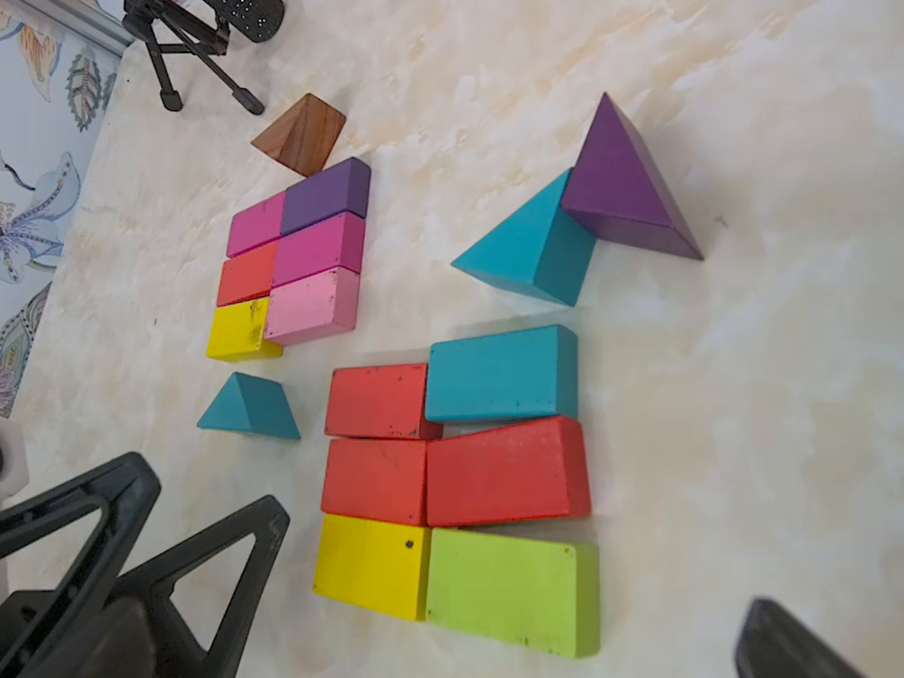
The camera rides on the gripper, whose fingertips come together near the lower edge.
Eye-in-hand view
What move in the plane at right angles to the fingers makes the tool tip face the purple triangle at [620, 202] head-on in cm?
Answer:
6.2 centimetres right, 2.0 centimetres up
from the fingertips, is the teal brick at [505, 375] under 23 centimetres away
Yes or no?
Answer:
Yes
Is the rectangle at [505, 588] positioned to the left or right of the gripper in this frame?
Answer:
Right
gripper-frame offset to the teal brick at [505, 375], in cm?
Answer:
2.4 centimetres right, 4.5 centimetres down, 14.1 centimetres forward
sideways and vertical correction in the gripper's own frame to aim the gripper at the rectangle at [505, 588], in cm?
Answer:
2.1 centimetres right, 9.3 centimetres down
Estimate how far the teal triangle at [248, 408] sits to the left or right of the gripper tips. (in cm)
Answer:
10.7 centimetres left
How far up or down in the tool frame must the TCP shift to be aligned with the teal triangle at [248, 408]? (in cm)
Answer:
10.8 centimetres down
